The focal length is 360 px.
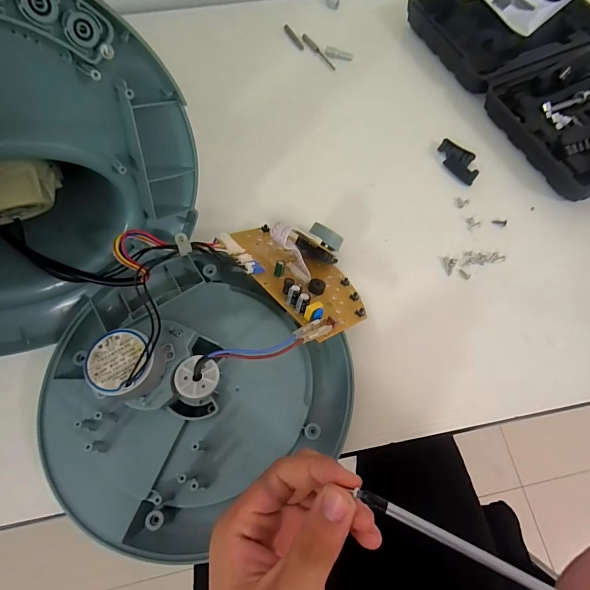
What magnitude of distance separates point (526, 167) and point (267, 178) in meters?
0.28

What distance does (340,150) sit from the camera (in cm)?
40.4

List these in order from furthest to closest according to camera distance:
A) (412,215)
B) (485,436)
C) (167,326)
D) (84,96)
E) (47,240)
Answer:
(485,436)
(412,215)
(47,240)
(167,326)
(84,96)

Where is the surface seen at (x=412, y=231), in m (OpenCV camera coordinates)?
(0.121, -0.064, 0.359)

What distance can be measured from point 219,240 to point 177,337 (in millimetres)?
91

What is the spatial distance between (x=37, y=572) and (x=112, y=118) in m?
1.41

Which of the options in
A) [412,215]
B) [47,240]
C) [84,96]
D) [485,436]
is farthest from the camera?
[485,436]

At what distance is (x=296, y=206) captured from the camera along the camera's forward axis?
382 millimetres

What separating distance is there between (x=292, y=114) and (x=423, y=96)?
15.8cm

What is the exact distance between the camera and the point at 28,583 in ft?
3.48

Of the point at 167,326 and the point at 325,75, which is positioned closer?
the point at 167,326

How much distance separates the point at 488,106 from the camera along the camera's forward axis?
15.69 inches

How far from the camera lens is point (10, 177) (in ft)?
0.95

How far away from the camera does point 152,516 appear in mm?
247

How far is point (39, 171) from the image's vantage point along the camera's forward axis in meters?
0.30

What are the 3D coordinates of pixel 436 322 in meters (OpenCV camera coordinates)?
(0.136, 0.027, 0.329)

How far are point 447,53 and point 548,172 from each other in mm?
194

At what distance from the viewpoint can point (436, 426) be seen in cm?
28.7

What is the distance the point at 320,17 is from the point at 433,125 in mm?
229

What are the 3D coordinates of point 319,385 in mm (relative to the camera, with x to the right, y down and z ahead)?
(22, 78, 297)

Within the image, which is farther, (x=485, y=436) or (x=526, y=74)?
(x=485, y=436)

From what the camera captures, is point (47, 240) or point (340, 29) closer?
point (47, 240)

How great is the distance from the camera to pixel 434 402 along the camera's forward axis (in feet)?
0.98
